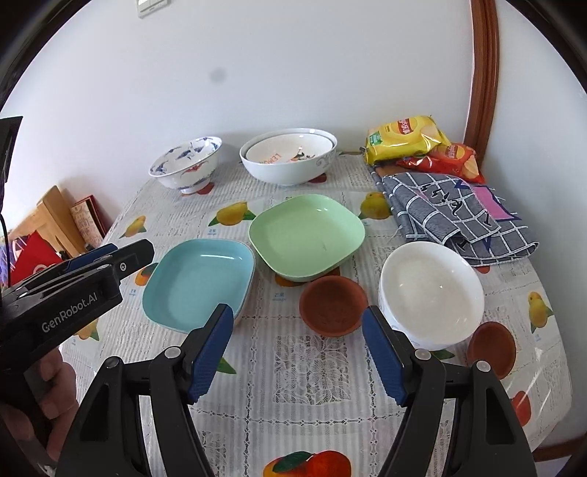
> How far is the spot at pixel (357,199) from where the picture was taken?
About 379 millimetres
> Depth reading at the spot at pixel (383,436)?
About 153 millimetres
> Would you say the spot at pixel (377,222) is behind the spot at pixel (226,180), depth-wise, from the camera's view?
No
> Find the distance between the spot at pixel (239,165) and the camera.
About 528 millimetres
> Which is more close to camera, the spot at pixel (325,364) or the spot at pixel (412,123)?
The spot at pixel (325,364)
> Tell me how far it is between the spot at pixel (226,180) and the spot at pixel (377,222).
About 339 millimetres
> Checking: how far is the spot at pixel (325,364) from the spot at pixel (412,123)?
About 471 millimetres
